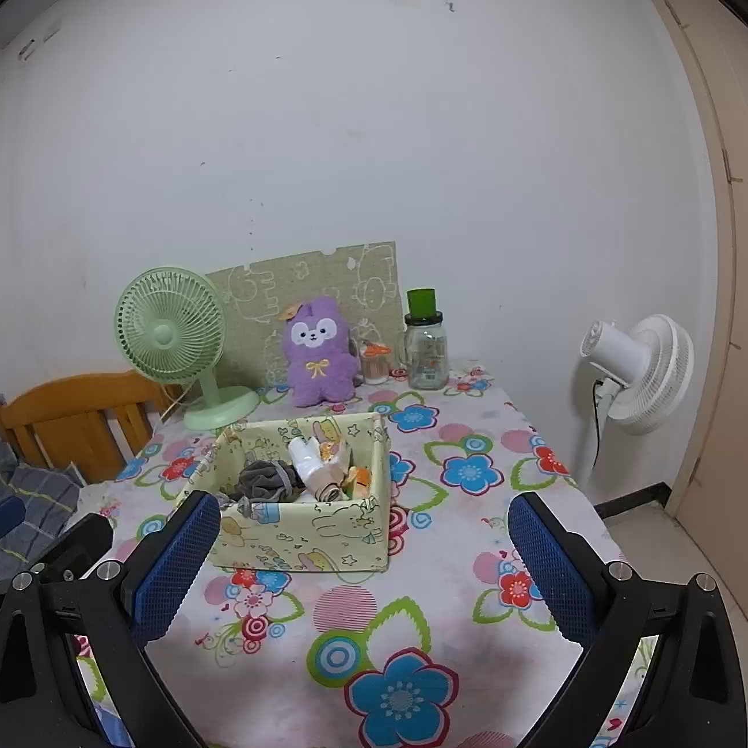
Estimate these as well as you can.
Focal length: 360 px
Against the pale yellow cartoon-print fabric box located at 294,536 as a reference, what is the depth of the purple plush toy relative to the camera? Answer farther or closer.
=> farther
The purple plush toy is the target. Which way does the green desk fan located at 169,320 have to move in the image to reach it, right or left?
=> right
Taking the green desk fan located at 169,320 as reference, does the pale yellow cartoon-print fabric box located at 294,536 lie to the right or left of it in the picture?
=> right
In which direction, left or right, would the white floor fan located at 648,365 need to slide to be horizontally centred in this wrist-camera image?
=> left
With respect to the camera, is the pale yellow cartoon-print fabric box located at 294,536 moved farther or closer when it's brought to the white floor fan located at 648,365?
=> farther
